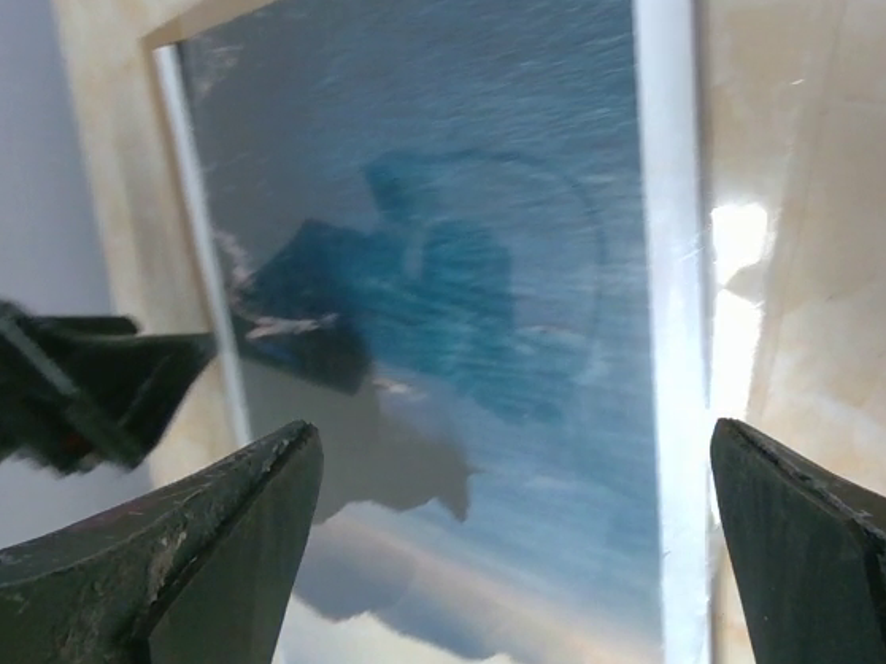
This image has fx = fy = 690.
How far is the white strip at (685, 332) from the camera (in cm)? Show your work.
True span ≈ 1.6 cm
Edges: (653, 334), (706, 332)
Apparent span = sqrt((706 - 653)^2 + (334 - 332)^2) = 53 px
Distance = focal length * true span / apparent span = 690 * 1.6 / 53 = 20.8 cm
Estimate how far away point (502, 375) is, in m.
0.26
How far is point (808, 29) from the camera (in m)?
0.17
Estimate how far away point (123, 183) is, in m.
0.43
